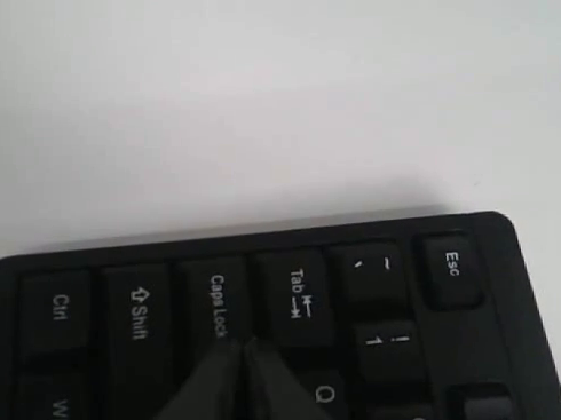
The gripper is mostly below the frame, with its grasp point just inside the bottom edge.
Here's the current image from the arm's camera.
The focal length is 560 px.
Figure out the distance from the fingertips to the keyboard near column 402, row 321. approx. 1.7 inches
